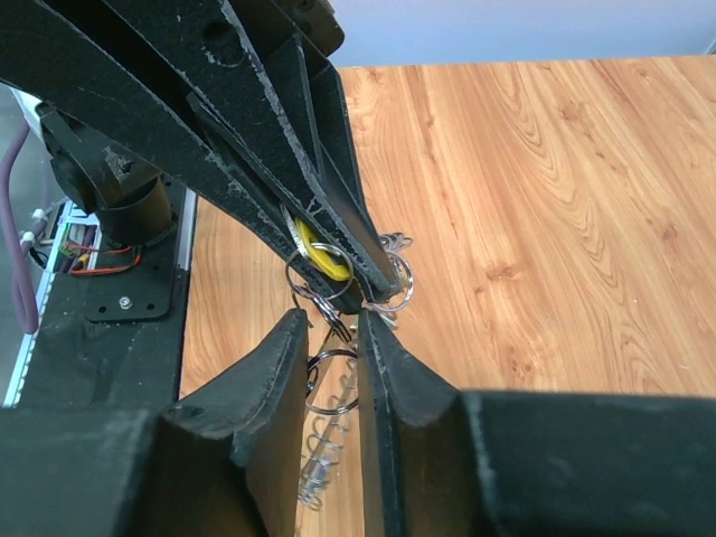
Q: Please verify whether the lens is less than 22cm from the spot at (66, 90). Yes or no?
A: yes
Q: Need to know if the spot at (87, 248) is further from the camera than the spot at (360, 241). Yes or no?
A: yes
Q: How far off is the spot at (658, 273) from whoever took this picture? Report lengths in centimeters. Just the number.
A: 45.8
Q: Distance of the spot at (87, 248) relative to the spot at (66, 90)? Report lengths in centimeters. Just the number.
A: 38.0
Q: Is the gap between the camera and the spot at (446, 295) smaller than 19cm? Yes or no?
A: no
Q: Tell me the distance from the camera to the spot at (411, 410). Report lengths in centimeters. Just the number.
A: 7.2
